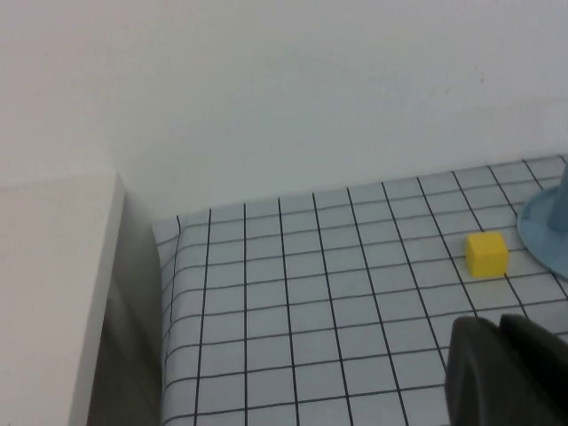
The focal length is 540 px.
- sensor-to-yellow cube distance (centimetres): 59.7
